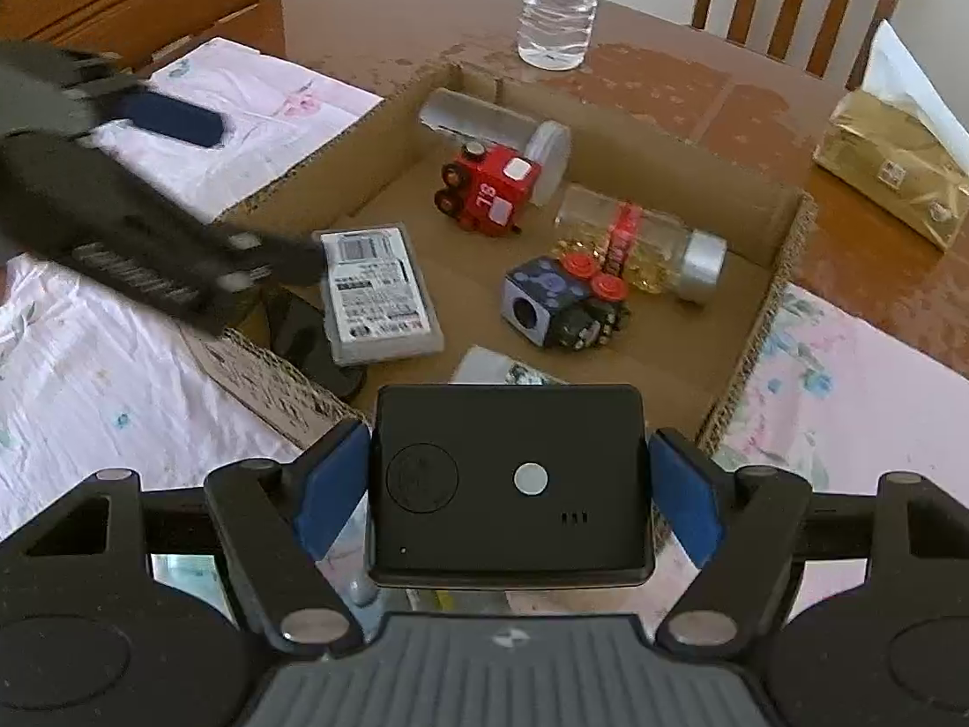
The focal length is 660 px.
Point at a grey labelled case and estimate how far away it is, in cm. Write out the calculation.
Location: (379, 293)
Opposite edges: (323, 302), (425, 287)
Span in the image = sqrt((425 - 323)^2 + (302 - 287)^2) = 103 px
Physical span ≈ 5.3 cm
Distance = focal length * physical span / span in the image = 660 * 5.3 / 103 = 34.0 cm
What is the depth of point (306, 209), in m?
0.359
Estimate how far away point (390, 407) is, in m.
0.131
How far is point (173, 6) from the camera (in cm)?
60.3
